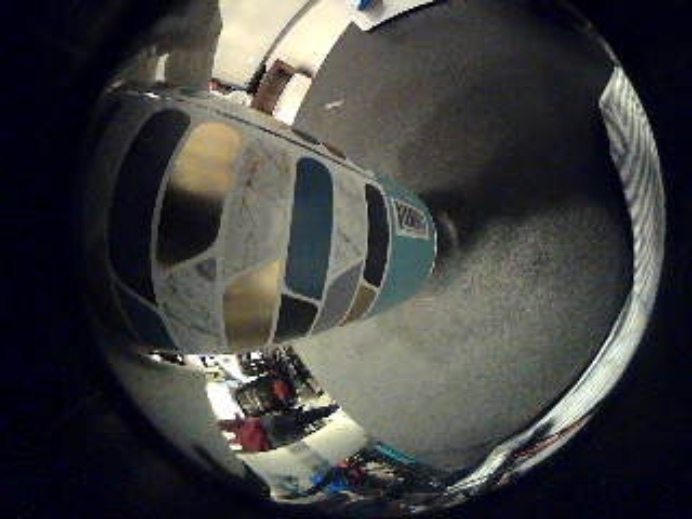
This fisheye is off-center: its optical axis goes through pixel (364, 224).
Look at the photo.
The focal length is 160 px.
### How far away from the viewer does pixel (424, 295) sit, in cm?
I'd say 10.3 cm.

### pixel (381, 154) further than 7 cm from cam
Yes

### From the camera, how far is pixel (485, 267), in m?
I'd estimate 0.081 m.

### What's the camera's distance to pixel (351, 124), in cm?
Depth: 17.2 cm.

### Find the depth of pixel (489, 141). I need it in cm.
It's roughly 8.3 cm from the lens.

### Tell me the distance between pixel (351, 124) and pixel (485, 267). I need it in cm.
Around 18.8 cm, point to point.

